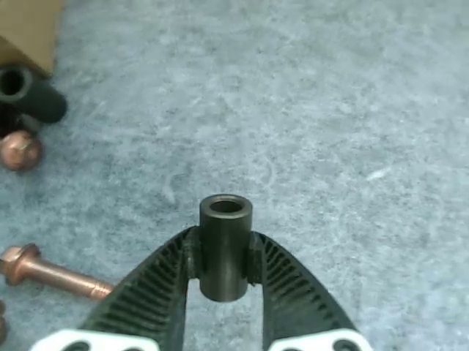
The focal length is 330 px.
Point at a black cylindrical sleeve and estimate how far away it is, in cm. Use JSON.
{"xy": [226, 219], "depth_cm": 10.8}
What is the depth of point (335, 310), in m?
0.085
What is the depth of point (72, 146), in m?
0.172
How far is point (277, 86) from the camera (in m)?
0.177
